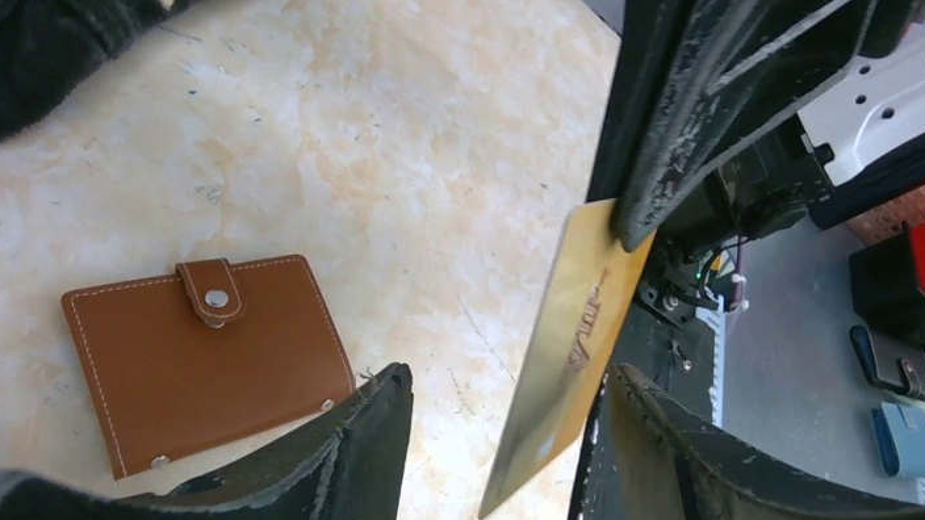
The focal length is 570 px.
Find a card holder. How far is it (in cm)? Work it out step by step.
Position in the image: (210, 352)
Edge pixels: (184, 264), (237, 438)
Size in pixels = √((237 - 184)² + (438 - 264)²) = 182 px
Physical size ≈ 8.2 cm
Distance from the camera = focal length · physical size / size in pixels = 570 · 8.2 / 182 = 25.7 cm
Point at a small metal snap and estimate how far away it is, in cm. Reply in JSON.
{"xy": [214, 297], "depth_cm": 25.1}
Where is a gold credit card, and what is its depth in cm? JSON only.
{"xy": [594, 276], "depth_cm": 13.1}
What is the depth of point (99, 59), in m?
0.236
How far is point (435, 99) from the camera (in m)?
0.419
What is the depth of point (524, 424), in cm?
13.9
